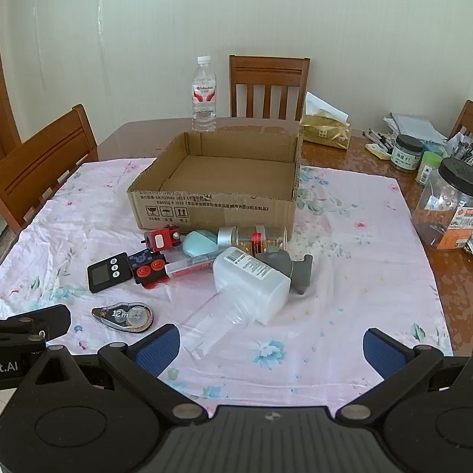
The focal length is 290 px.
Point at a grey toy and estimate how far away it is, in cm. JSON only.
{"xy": [297, 270], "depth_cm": 34.8}
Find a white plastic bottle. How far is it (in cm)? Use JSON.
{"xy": [204, 78], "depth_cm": 56.6}
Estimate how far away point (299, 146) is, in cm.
50.8
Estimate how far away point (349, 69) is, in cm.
115.6
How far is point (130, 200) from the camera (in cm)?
38.7
